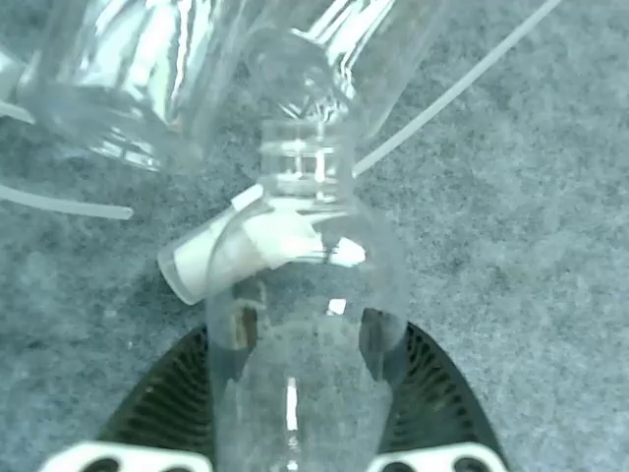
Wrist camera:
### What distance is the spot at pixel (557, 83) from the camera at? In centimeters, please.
15 centimeters

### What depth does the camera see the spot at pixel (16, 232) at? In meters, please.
0.12 meters

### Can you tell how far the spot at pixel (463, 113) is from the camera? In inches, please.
5 inches

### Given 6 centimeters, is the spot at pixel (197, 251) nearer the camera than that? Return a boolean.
false

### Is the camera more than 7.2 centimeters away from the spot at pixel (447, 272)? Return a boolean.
true

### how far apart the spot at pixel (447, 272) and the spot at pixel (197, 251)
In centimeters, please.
7 centimeters

